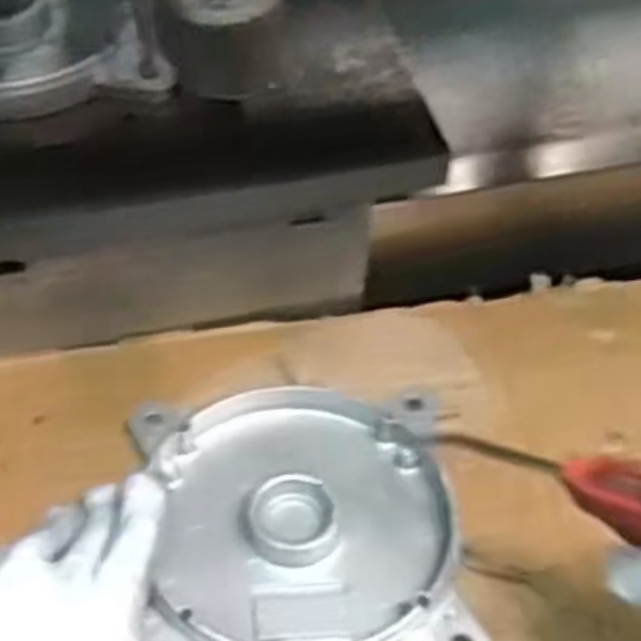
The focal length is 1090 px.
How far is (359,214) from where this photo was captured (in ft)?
1.780

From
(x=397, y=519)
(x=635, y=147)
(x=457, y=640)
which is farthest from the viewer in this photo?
(x=635, y=147)

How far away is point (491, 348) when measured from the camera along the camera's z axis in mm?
564

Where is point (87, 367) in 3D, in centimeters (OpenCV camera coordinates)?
(-12.0, 2.4, 55.2)

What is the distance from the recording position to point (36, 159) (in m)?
0.503

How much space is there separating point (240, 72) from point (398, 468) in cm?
19.7

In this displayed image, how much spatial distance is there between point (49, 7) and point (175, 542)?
0.909 feet

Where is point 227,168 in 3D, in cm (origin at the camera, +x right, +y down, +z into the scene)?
(-4.4, -7.1, 51.5)

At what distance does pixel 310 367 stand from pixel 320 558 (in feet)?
0.367

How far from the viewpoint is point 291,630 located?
1.480 ft

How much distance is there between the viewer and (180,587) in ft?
1.496

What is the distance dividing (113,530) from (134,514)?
0.45 inches

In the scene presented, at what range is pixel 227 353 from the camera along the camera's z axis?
56.4 cm

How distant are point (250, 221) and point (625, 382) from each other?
0.199 metres

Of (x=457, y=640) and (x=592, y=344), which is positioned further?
(x=592, y=344)

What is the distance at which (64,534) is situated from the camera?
18.07 inches

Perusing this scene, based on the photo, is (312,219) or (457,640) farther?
(312,219)

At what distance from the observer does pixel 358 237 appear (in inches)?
21.74

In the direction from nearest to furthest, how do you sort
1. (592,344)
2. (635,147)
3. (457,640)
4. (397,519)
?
1. (457,640)
2. (397,519)
3. (592,344)
4. (635,147)

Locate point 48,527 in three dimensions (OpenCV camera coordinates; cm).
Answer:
(-11.9, 9.0, 46.5)

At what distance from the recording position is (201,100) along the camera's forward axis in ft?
1.656

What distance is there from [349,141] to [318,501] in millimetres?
171
